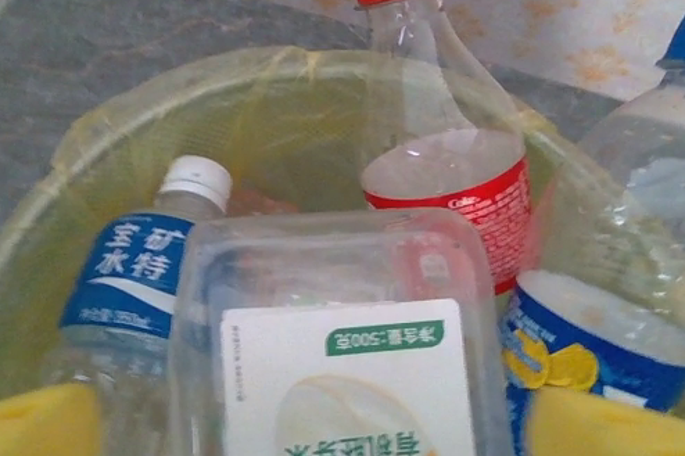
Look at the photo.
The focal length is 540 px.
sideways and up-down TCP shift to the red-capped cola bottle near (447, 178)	Right by 4.5 cm and up by 0.1 cm.
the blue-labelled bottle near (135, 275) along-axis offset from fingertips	9.6 cm.
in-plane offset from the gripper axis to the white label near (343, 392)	Right by 0.7 cm and down by 2.6 cm.
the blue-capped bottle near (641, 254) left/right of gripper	Right.
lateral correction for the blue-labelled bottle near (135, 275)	Left.
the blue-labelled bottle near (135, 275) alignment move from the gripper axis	Left by 6.5 cm and down by 3.5 cm.
